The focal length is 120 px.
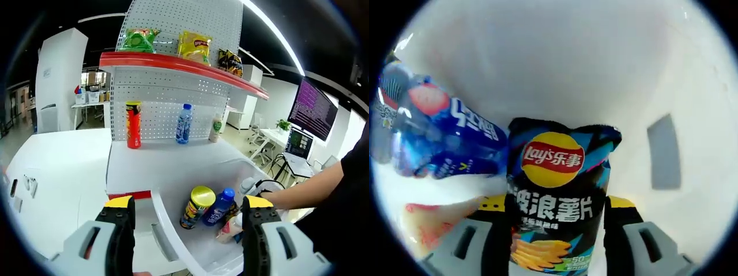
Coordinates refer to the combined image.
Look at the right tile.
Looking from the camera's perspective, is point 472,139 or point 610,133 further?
point 610,133

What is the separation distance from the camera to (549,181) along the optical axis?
9.0 centimetres

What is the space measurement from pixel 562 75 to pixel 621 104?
0.190 feet

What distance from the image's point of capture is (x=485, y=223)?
5.0 centimetres

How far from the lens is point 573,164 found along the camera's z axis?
9.6 centimetres

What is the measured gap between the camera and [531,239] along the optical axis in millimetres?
73

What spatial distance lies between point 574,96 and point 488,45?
103mm

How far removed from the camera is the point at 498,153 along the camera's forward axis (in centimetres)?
11.4

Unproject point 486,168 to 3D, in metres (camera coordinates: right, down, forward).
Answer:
(-0.071, 0.030, 0.102)

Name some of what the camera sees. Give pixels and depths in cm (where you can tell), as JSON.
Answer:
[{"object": "blue bottle", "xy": [438, 138]}, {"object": "white basket", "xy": [599, 69]}, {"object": "pale pink bottle", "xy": [432, 224]}, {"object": "dark chip bag", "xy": [556, 190], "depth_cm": 8.7}]

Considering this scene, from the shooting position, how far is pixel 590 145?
105 mm

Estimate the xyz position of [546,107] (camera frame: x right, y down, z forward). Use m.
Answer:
(-0.013, -0.031, 0.119)

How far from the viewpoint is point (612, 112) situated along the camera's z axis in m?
0.103

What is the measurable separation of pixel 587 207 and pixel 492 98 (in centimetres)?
15.1

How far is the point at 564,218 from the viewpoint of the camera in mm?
79

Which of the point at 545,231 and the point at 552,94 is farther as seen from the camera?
the point at 552,94

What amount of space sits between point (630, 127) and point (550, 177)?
0.281 ft

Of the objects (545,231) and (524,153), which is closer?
(545,231)
